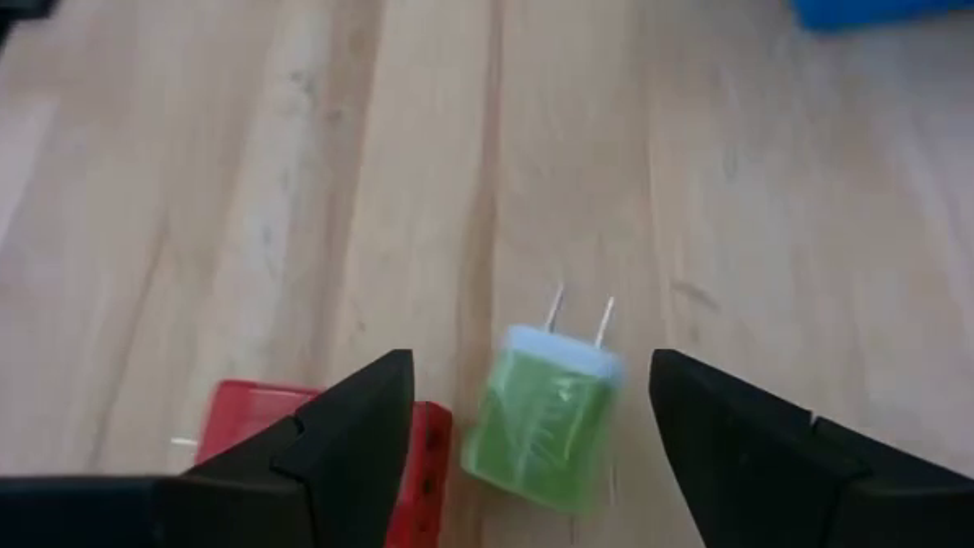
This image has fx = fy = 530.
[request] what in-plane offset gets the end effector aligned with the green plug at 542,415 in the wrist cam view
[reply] 0.002 m right; 0.009 m down
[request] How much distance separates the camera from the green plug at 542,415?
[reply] approx. 0.109 m
